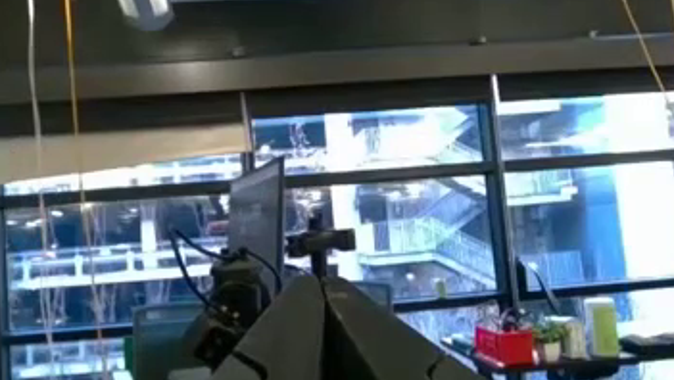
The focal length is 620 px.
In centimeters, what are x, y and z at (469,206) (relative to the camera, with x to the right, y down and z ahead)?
(66.4, 8.5, 327.9)

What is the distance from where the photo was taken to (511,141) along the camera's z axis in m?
3.344

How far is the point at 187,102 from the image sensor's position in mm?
3058

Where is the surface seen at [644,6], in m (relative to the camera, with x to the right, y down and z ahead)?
(1.579, -0.952, 3.425)

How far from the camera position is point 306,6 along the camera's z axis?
10.264ft

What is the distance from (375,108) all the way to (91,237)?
1.572 m

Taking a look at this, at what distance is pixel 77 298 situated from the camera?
2.914 m

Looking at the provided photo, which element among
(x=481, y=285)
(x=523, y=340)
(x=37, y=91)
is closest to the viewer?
(x=523, y=340)

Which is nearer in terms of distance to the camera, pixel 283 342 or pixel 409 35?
pixel 283 342

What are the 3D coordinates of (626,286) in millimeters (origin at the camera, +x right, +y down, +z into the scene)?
(1474, 501, 3369)

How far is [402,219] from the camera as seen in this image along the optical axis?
126.79 inches

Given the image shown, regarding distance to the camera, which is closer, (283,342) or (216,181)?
(283,342)

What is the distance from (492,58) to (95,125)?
2.031 metres

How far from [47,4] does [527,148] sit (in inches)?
100.14

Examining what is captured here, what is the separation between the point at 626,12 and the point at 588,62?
0.350 m

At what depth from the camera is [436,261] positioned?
323.2 cm

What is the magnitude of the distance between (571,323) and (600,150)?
47.62 inches

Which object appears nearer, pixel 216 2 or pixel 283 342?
pixel 283 342

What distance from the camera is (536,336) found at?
255.0 centimetres

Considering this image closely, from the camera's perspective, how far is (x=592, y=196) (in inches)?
133.60

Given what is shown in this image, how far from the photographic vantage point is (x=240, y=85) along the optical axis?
3.051m

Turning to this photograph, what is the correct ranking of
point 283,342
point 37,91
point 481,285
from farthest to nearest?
point 481,285
point 37,91
point 283,342

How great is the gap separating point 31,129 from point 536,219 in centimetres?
260.2
